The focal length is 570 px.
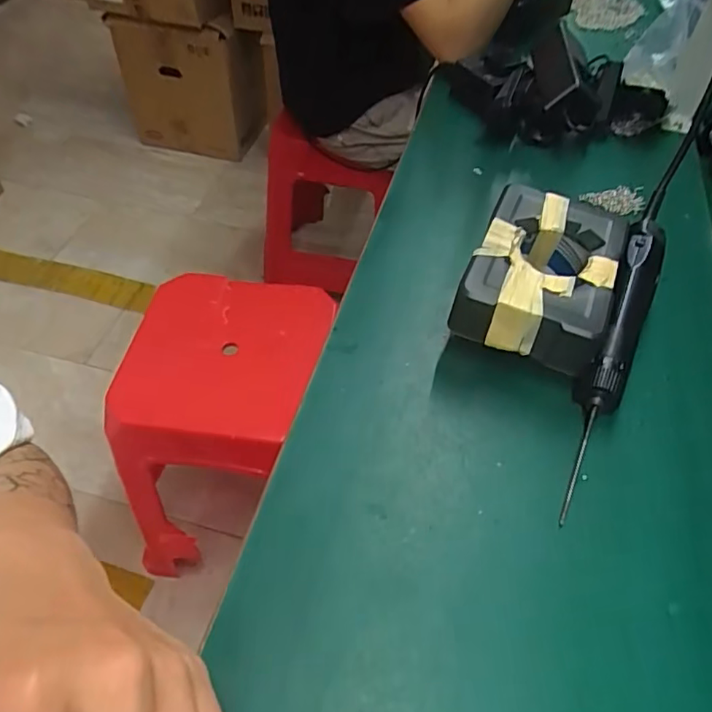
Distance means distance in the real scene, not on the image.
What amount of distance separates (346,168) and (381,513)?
941mm

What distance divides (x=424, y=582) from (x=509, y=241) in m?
0.273

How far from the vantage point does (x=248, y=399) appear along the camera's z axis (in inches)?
31.07

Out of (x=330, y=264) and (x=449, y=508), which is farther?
(x=330, y=264)

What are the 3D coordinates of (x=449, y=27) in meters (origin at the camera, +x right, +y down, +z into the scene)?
(0.137, -0.484, 0.836)

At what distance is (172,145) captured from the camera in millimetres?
2239

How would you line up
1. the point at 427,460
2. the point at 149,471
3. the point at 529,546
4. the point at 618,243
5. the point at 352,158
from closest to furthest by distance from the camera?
the point at 529,546, the point at 427,460, the point at 618,243, the point at 149,471, the point at 352,158

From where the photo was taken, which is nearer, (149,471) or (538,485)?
(538,485)

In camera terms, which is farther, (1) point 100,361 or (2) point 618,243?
(1) point 100,361

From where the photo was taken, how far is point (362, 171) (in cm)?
117.4

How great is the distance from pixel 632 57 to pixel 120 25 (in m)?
1.745

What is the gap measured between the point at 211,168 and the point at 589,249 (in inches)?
71.17

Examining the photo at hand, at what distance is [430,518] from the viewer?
39.4cm

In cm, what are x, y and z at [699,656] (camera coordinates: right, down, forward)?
(21.1, 18.5, 34.8)

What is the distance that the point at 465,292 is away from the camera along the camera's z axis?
43.5 cm

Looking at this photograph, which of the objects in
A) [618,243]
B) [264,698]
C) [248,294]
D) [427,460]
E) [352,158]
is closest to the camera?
[264,698]

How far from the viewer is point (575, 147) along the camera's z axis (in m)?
0.745

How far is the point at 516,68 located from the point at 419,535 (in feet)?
2.024

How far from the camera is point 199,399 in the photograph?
79.0cm

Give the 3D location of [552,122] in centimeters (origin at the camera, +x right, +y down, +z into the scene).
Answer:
(24.5, -29.0, 70.7)

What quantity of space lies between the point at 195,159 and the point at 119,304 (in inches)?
30.41

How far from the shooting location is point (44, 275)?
1591 millimetres

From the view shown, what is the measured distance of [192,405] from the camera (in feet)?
2.571
